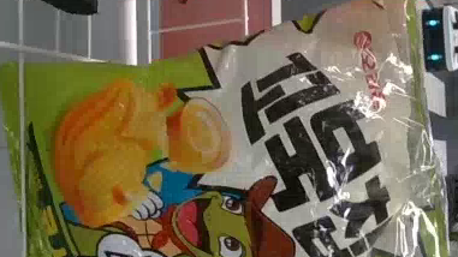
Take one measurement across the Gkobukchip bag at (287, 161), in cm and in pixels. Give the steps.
Real span ≈ 22.3 cm
Endpoints: (23, 183), (433, 150)
Apparent span = √((433 − 23)² + (183 − 150)²) = 411 px
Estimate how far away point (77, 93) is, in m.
0.26
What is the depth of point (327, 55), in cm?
24.5
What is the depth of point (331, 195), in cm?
22.8
